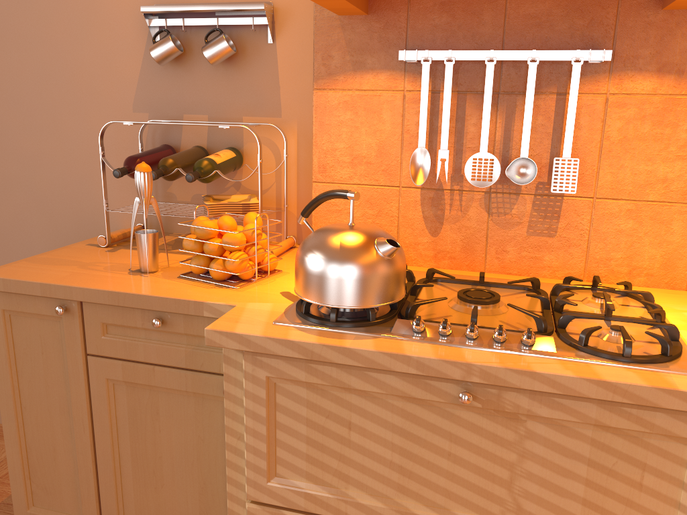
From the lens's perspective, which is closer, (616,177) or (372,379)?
(372,379)

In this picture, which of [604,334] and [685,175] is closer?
[604,334]

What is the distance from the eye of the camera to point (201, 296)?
138 cm

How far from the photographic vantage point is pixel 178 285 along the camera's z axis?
1.46 metres

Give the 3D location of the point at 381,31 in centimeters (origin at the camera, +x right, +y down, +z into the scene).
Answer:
(10, -59, 156)

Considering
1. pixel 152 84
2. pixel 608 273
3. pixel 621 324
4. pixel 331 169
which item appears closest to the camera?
pixel 621 324

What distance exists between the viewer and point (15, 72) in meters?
2.06

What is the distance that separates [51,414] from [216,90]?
1.06 m

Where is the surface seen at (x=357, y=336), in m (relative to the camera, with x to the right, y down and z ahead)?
(0.03, 0.15, 1.16)

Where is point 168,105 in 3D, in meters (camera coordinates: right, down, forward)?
(-0.57, -0.49, 1.93)

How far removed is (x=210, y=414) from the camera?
1.45m

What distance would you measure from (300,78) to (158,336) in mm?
876

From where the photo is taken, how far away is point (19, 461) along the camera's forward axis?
1651 mm

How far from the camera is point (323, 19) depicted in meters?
1.59

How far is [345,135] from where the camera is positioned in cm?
165

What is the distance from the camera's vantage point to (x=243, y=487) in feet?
4.27

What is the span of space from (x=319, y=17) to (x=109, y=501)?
142 centimetres

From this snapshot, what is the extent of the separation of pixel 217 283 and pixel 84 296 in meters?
0.32

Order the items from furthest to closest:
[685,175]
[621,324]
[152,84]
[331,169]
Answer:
1. [152,84]
2. [331,169]
3. [685,175]
4. [621,324]

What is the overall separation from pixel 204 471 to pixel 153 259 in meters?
0.56

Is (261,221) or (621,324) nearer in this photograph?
(621,324)

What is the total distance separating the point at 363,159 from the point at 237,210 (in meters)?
0.39

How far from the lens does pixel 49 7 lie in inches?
77.5
